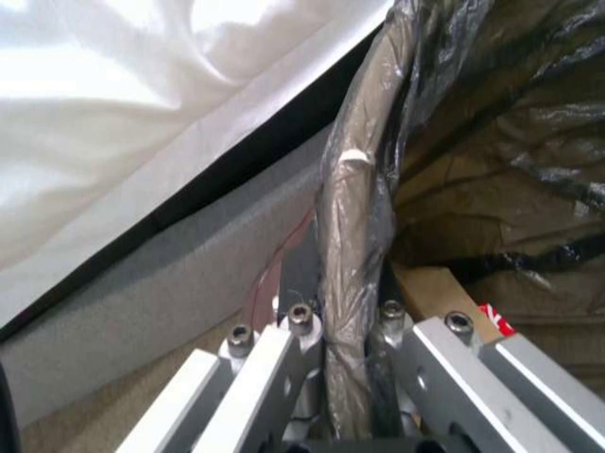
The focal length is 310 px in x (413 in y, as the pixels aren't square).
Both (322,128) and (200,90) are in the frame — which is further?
(322,128)

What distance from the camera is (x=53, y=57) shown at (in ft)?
0.71

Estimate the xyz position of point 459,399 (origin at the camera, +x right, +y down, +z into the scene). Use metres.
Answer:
(0.036, 0.029, 0.070)

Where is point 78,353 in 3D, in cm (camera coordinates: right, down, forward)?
(-30.9, 13.0, 42.1)

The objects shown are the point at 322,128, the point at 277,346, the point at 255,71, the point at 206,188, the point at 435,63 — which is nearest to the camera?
the point at 277,346

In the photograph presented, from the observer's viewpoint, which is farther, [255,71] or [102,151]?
[255,71]

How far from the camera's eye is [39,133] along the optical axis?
23.0cm

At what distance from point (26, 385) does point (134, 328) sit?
0.473 ft

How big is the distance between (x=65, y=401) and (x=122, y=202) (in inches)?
13.21

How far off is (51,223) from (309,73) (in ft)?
0.89

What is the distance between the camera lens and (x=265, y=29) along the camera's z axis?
0.961 ft

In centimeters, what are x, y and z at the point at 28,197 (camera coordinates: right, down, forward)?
(-21.8, -1.8, 24.3)

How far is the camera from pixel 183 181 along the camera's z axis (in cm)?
32.7

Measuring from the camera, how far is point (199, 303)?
1.575 feet

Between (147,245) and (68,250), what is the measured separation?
11.8 cm

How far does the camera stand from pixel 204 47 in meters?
0.27

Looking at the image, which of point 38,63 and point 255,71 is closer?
point 38,63

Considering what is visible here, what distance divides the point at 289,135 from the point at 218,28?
186mm

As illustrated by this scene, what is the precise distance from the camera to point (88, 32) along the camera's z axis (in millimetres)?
222

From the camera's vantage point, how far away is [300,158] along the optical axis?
1.547 ft

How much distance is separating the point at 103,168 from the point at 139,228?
12.7cm

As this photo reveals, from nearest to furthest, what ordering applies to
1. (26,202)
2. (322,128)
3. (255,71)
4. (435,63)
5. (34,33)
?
(435,63), (34,33), (26,202), (255,71), (322,128)

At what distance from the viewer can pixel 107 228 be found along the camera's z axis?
30.4cm
